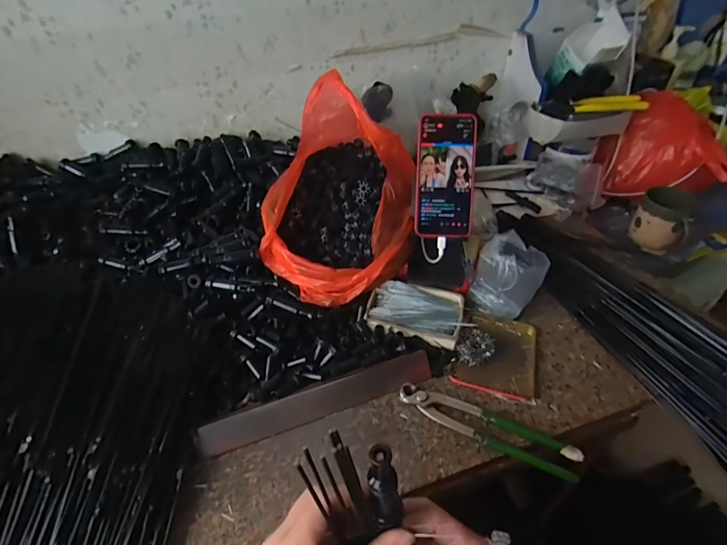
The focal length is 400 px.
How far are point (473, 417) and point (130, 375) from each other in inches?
15.74

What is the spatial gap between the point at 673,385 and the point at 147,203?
787 mm

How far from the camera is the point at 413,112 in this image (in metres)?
0.713

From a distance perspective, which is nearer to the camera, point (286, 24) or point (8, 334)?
point (8, 334)

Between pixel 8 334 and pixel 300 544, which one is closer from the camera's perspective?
pixel 300 544

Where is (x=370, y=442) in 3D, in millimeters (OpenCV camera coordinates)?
(8, 191, 444)

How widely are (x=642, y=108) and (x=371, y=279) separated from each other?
65.0cm

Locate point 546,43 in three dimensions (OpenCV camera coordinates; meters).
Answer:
(0.385, -0.483, 0.832)

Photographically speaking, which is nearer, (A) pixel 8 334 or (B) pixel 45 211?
(A) pixel 8 334

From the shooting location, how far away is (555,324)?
1.868 feet

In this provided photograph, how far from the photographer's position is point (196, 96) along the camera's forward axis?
712 mm

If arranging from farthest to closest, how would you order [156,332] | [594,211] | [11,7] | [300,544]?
[594,211]
[11,7]
[156,332]
[300,544]

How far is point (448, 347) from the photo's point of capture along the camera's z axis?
51.5 centimetres

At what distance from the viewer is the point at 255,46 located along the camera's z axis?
0.685 meters

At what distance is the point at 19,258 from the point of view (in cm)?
58.7

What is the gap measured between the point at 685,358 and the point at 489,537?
33.7cm

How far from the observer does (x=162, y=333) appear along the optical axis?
498 mm

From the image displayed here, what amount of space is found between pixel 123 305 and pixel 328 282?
0.279m

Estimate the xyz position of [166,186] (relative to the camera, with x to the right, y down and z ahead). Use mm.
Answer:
(-345, -151, 691)

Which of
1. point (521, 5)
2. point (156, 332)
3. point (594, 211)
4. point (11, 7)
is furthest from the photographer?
point (594, 211)

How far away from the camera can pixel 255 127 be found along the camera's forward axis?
773mm

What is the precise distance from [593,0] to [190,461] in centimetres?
105.4

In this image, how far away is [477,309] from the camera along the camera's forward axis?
0.580 metres
